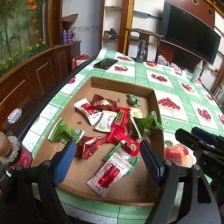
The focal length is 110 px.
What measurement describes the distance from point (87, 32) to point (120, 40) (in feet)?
1.852

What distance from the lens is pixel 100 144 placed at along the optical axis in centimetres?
15.9

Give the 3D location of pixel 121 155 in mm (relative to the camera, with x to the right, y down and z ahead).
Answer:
(15, 71, 164)

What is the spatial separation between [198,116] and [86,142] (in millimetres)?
394

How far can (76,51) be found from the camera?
1.401 m

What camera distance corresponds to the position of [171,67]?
60.7 cm

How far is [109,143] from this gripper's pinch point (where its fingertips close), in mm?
75

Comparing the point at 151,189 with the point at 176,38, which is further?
the point at 176,38

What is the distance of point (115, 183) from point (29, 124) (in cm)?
23.4

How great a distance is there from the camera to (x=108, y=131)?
0.692ft

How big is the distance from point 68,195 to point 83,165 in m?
0.064

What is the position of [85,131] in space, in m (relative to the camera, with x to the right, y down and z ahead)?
(-0.056, 0.041, 0.215)

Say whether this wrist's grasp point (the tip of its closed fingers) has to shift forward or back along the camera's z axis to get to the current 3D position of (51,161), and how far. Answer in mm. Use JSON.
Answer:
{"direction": "back", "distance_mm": 58}

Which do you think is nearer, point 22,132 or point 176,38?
point 22,132

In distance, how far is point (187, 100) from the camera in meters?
0.364

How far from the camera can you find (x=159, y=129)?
0.195m

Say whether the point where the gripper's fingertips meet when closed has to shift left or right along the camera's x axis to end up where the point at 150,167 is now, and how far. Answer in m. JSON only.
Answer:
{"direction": "right", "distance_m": 0.040}

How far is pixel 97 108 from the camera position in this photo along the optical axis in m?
0.240

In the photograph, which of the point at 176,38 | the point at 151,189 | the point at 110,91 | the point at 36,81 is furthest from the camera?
the point at 176,38

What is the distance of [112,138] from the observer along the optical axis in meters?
0.194

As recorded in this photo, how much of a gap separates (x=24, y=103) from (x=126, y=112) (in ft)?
3.330

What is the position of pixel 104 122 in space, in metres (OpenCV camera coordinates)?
(-0.014, 0.021, 0.214)

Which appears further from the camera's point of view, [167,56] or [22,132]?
[167,56]

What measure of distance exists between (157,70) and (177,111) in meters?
0.362

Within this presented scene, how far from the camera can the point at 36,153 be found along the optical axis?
13.1 cm

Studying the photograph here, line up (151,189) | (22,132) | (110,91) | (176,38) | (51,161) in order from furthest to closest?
(176,38) > (110,91) > (22,132) > (151,189) > (51,161)

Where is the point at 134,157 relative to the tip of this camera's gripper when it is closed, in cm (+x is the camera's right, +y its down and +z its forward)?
(4.4, 4.3, 3.8)
